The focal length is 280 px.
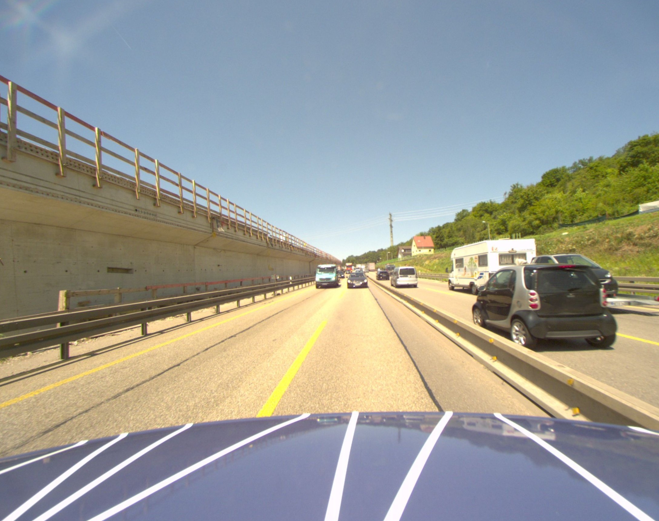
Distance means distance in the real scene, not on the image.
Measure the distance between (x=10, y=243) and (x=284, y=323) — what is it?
789 cm

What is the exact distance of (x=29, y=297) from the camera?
29.7 feet

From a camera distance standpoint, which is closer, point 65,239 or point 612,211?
point 65,239

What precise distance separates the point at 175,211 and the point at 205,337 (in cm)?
861

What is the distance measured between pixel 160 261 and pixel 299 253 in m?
26.9

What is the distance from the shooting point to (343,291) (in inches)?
871

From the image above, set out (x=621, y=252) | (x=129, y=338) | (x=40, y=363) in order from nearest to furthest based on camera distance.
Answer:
(x=40, y=363), (x=129, y=338), (x=621, y=252)

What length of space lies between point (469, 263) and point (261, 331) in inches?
464

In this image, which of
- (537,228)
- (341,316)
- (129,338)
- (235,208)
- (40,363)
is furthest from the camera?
(537,228)

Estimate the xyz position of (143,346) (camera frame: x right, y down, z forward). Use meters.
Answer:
(-4.52, 2.12, 7.17)

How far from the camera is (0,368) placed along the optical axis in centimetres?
463

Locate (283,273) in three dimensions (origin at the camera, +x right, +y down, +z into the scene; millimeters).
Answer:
(-5737, 1746, 36083)

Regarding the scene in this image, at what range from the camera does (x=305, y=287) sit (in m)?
29.3

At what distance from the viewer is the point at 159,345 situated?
721 centimetres

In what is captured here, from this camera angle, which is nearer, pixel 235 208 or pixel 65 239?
pixel 65 239

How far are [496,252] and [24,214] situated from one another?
16082 mm

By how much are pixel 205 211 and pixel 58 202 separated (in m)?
7.68

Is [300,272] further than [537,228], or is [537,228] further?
[537,228]

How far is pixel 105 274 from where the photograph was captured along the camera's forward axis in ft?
38.4

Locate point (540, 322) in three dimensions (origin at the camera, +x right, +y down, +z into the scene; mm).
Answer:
(4258, 1252, 5139)

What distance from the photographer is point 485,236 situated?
7284 centimetres

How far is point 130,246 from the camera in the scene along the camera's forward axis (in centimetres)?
1281

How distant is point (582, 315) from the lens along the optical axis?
3214mm
